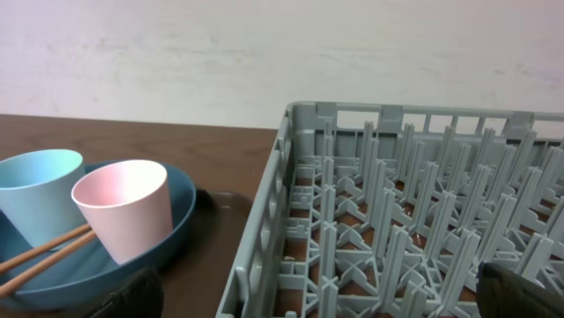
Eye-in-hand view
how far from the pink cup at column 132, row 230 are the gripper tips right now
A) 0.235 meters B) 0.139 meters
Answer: A
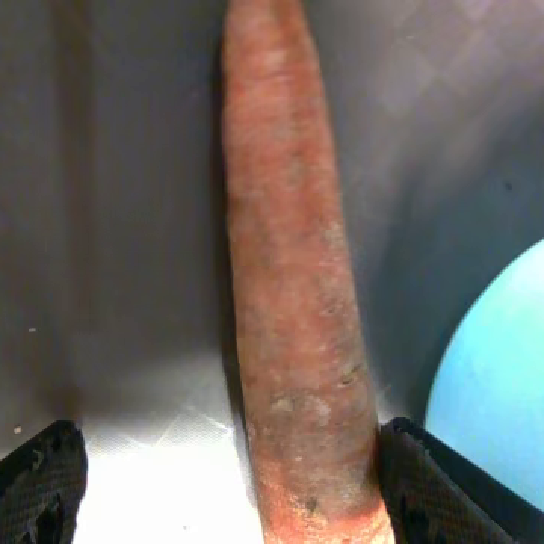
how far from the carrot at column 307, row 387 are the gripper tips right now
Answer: 0.021 meters
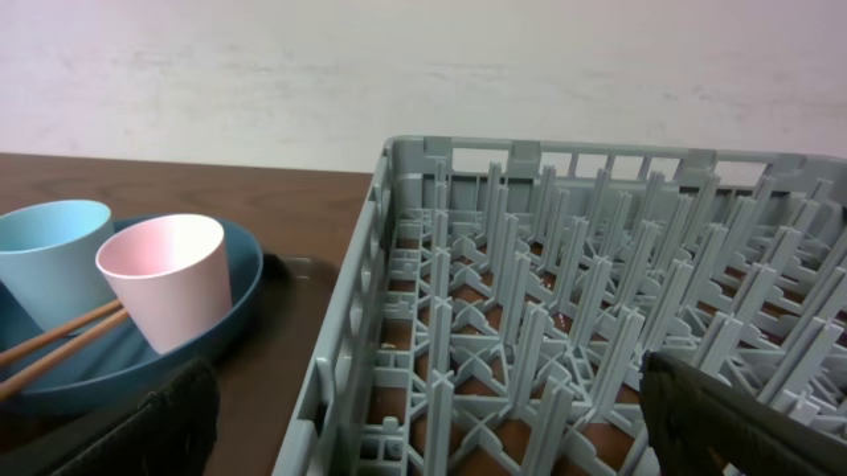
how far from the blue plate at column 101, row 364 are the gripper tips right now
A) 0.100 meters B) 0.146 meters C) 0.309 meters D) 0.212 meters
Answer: C
